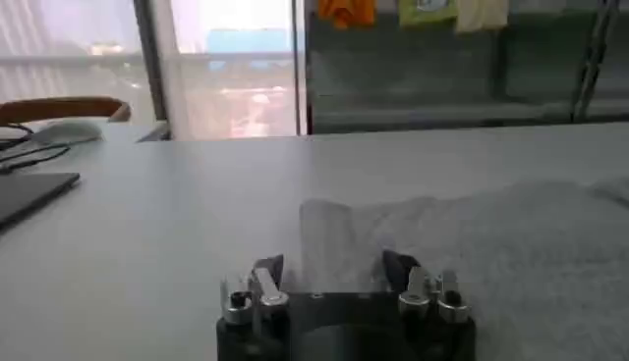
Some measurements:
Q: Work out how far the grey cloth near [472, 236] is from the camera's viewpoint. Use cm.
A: 27cm
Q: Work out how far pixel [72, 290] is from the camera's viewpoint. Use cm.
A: 22cm
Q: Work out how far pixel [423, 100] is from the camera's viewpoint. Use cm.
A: 135cm
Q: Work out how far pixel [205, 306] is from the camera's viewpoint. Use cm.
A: 20cm
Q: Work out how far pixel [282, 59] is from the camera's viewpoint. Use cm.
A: 159cm
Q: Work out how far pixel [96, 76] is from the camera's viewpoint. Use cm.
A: 157cm
